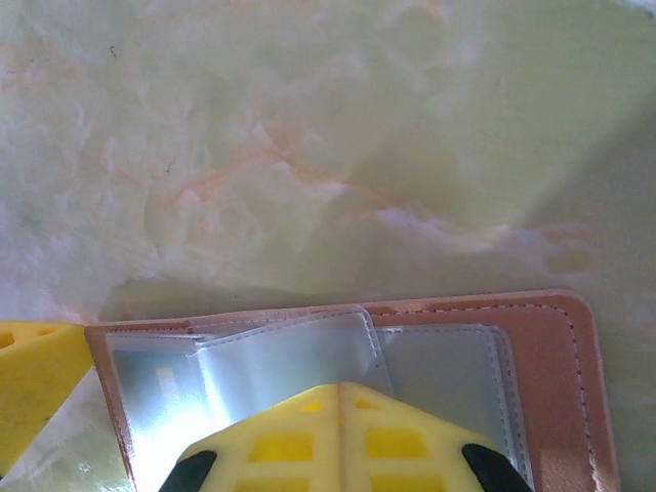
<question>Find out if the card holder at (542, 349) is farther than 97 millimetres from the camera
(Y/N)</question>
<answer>N</answer>
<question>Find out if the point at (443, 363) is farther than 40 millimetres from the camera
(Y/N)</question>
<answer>Y</answer>
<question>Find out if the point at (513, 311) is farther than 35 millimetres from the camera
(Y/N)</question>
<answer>Y</answer>
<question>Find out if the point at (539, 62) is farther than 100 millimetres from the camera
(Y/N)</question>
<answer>N</answer>
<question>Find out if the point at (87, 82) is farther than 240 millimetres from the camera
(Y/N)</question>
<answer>N</answer>
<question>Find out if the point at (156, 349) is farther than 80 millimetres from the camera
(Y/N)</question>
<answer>Y</answer>
